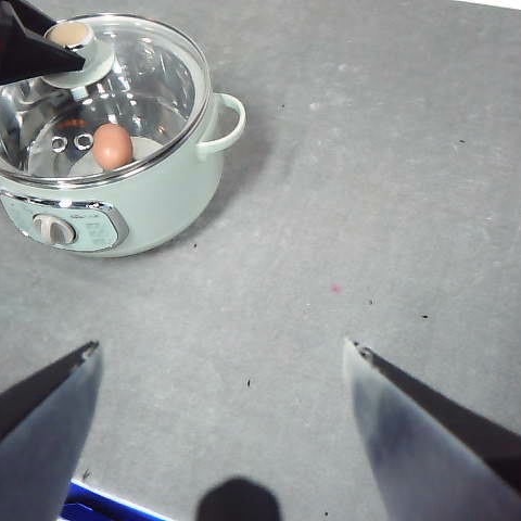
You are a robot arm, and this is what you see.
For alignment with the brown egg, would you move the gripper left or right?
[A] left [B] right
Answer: A
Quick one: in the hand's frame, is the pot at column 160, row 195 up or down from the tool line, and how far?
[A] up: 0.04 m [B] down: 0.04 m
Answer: B
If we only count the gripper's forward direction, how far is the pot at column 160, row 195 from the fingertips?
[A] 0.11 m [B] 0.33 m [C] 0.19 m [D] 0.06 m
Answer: B
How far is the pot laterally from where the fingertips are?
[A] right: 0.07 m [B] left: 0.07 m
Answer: B
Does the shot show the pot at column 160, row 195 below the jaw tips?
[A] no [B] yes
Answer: A
